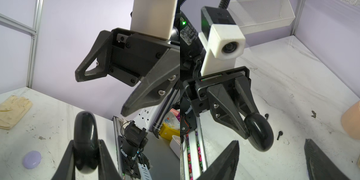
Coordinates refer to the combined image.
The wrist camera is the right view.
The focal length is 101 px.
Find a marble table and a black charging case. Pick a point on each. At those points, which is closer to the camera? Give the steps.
Marble table: at (299, 78), depth ~ 55.7 cm
Black charging case: at (260, 135), depth ~ 11.9 cm
Compare the depths: 11.9 < 55.7
Answer: black charging case
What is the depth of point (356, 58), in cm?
49.9
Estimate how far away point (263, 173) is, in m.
0.327
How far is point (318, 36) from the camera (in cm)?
64.1
